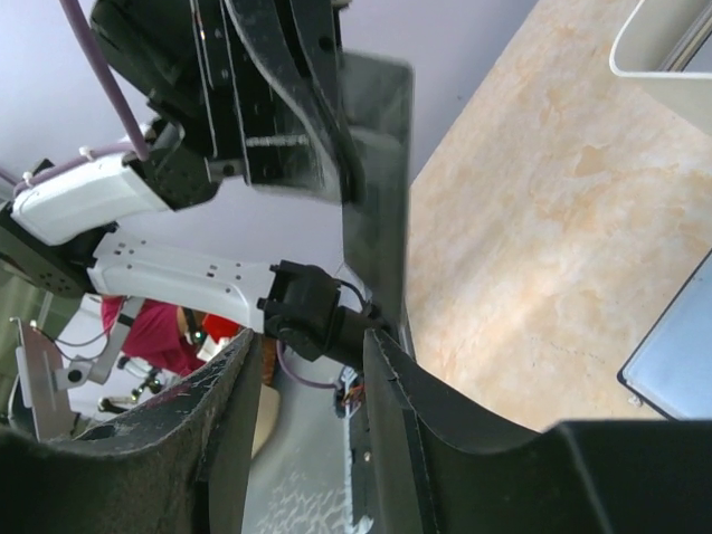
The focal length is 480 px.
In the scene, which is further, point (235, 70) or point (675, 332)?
point (675, 332)

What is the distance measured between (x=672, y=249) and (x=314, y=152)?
0.225 metres

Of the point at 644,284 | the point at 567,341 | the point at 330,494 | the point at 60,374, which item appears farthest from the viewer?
the point at 60,374

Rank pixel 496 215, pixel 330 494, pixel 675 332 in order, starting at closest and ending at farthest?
pixel 675 332 → pixel 496 215 → pixel 330 494

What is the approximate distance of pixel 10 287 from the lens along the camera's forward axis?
4.186 meters

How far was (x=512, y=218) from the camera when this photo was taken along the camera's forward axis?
1.490 feet

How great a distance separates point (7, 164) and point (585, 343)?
0.854 m

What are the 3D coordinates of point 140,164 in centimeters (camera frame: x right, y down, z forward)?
(-16.6, -7.8, 36.1)

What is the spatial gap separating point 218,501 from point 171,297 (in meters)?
0.472

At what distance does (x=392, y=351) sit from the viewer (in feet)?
0.386

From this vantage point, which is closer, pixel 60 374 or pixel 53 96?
pixel 53 96

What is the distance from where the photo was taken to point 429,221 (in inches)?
24.53

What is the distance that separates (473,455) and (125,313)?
900 millimetres

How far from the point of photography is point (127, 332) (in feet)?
2.762

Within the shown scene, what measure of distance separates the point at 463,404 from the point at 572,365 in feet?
0.859

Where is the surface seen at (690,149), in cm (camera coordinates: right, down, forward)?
(20.7, -7.3, 31.0)

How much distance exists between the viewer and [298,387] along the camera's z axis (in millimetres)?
774

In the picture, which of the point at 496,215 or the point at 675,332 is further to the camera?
the point at 496,215

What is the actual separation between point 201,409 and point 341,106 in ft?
0.488

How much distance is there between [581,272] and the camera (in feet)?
1.136

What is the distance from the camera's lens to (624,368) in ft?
0.887

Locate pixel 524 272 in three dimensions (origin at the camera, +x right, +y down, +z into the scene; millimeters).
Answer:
(137, 4, 404)

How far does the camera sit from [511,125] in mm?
538
